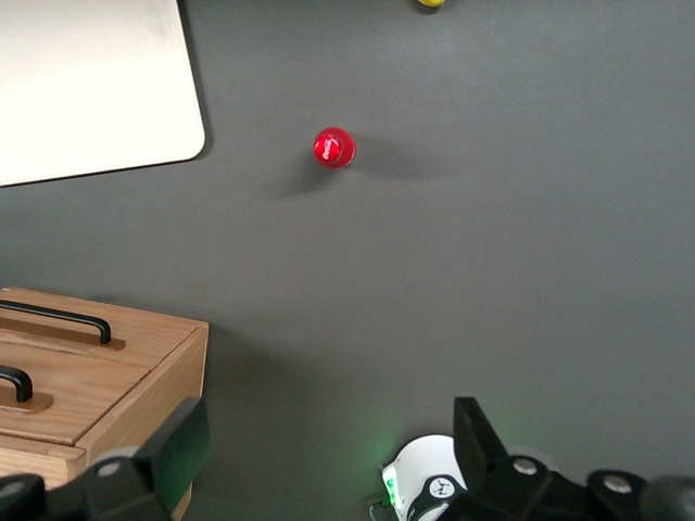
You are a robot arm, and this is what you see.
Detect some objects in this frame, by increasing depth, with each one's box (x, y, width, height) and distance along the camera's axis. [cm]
1. wooden drawer box: [0, 289, 208, 199]; 46.0 cm
2. red ball: [314, 127, 42, 42]; 47.6 cm
3. silver laptop: [0, 0, 204, 186]; 61.2 cm

